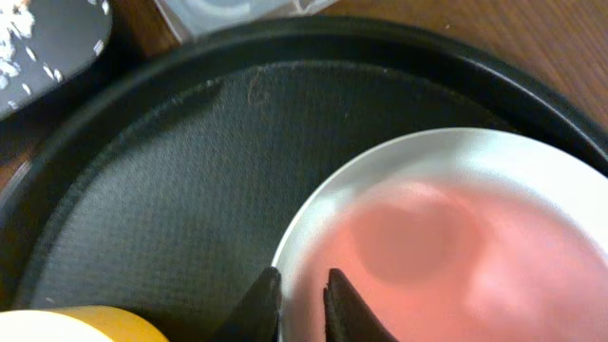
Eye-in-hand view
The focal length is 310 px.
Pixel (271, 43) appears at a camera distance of 16.6 cm.
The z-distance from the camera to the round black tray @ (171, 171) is 17.5 cm.
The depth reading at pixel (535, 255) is 14.9 cm.
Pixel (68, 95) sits 18.5 cm from the camera.
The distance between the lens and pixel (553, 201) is 14.8 cm.
